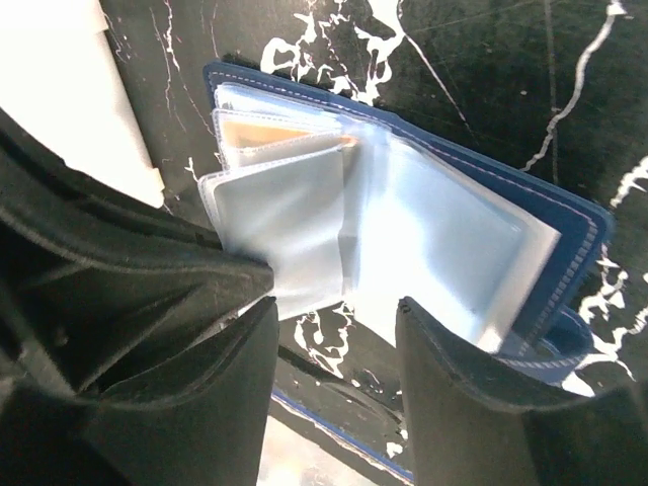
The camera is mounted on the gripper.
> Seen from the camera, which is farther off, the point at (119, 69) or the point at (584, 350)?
the point at (119, 69)
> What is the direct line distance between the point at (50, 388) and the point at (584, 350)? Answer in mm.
about 165 millimeters
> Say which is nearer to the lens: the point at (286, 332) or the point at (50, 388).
the point at (50, 388)
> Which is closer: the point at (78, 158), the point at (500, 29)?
the point at (500, 29)
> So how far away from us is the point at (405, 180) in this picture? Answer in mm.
about 149 millimeters
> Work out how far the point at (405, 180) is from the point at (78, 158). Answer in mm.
about 166 millimeters
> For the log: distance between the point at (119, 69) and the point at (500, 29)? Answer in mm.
about 187 millimeters
